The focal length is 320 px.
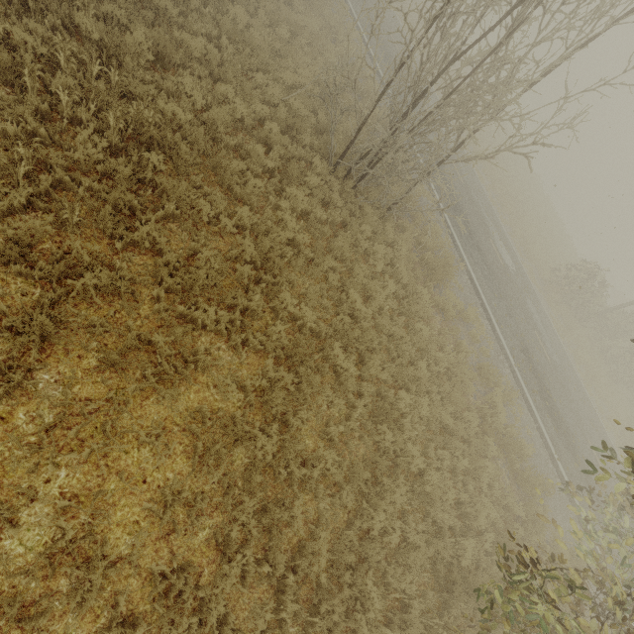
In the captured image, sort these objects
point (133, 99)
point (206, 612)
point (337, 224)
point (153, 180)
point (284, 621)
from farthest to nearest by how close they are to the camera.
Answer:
point (337, 224) > point (133, 99) > point (153, 180) > point (284, 621) > point (206, 612)

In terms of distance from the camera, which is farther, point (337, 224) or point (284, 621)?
point (337, 224)

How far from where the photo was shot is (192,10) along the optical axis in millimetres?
9086

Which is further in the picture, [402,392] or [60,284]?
[402,392]

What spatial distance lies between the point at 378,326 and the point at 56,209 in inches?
279

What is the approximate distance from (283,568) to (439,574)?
3812 mm

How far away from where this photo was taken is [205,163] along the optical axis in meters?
6.98

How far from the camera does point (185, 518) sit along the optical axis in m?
4.53

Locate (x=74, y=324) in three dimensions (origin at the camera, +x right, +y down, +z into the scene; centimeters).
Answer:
(-342, 10, 448)

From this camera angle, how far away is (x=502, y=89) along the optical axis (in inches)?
282

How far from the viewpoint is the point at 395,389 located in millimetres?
8234

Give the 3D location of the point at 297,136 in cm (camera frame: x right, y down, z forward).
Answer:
(-57, -536, 940)

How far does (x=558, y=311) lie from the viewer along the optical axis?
19.0m

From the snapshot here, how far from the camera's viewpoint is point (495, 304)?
43.9 ft

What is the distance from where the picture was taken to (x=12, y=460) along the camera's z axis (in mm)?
3617

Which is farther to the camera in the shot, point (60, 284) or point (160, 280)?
point (160, 280)

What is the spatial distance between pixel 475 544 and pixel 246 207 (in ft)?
30.5

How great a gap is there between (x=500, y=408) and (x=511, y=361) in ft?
11.2

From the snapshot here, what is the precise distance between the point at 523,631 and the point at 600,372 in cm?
2060

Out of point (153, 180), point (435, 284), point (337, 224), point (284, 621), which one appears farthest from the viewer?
point (435, 284)

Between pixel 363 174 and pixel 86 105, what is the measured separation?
7066mm

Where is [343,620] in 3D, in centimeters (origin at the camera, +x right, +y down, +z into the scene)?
(42, 490, 512)

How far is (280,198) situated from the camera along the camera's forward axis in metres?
8.07
